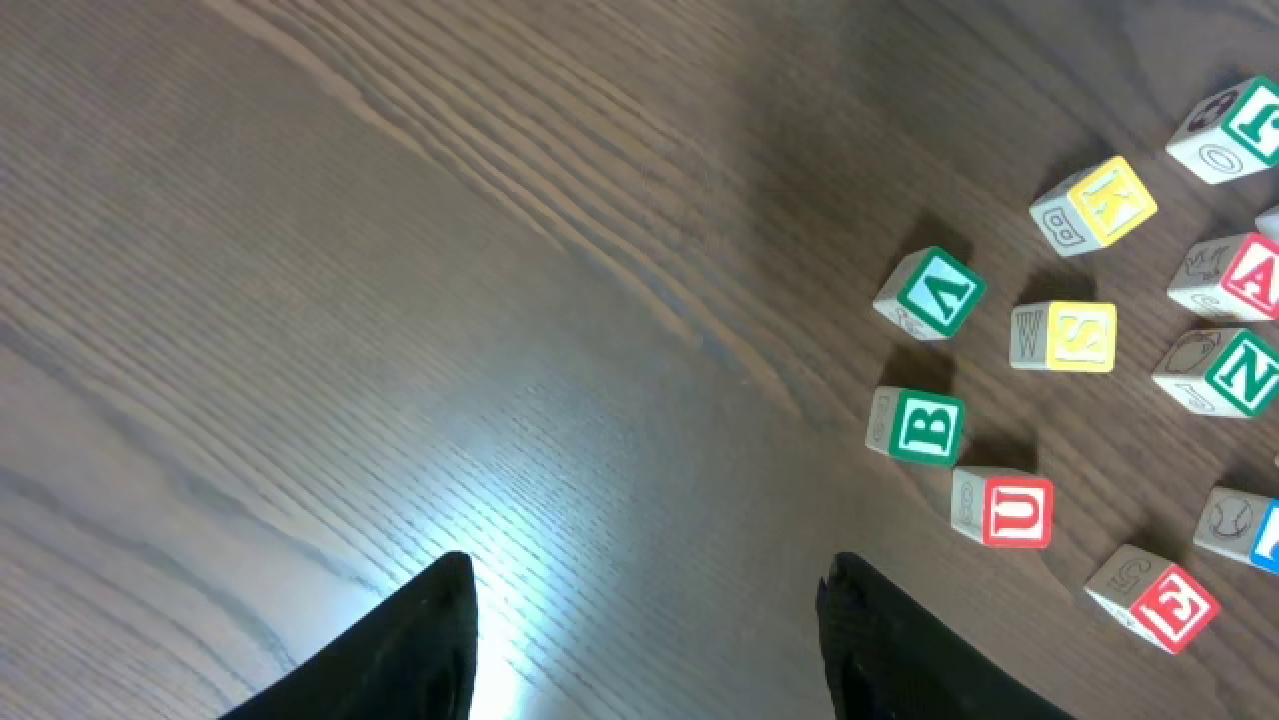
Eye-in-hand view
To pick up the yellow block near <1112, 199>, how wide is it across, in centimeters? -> 2.9
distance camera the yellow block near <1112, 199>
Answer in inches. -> 11.0
